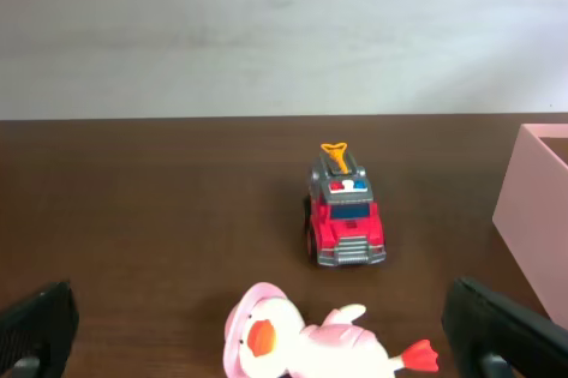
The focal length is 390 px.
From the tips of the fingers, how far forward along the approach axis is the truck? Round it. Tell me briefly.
It's 0.20 m.

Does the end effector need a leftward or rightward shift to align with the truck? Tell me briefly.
It's right for the truck.

